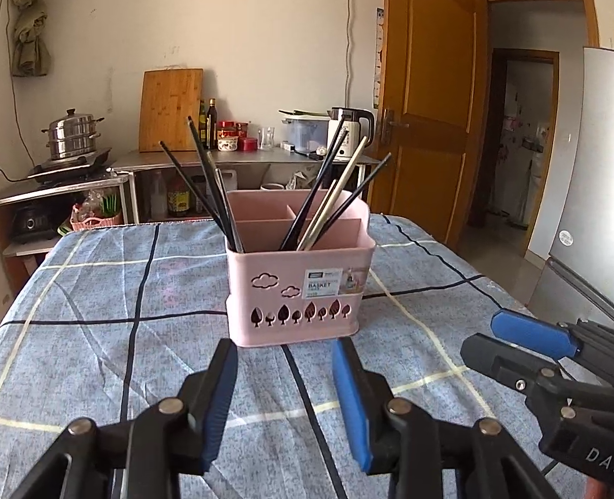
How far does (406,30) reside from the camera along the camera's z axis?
123.7 centimetres

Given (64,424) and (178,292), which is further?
(178,292)

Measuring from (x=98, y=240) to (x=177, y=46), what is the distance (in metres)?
1.319

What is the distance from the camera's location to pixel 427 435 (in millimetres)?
63

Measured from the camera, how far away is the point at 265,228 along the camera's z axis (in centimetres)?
31.3

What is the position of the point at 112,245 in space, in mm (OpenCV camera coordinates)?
(-346, -12, 479)

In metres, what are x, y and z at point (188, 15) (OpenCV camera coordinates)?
(-0.576, -1.229, 1.195)

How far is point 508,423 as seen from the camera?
225mm

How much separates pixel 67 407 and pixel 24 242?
1.369 meters

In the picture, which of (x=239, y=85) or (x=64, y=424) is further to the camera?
(x=239, y=85)

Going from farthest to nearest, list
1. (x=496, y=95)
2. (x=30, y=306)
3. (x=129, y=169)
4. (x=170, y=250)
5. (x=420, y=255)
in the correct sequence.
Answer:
1. (x=496, y=95)
2. (x=129, y=169)
3. (x=420, y=255)
4. (x=170, y=250)
5. (x=30, y=306)

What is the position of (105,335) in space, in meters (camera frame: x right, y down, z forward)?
(-0.225, 0.095, 0.287)

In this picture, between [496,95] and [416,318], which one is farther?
[496,95]

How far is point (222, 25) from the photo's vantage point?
1279mm

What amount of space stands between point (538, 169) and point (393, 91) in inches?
121.92

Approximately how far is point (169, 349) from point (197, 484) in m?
0.152

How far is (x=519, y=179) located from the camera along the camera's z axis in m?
3.228

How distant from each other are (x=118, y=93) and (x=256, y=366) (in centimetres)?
161.8

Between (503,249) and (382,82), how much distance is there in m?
2.142

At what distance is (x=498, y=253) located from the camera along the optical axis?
2.496 meters

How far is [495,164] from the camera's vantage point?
9.635 feet

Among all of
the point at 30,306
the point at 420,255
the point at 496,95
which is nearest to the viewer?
the point at 30,306

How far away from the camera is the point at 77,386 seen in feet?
0.711
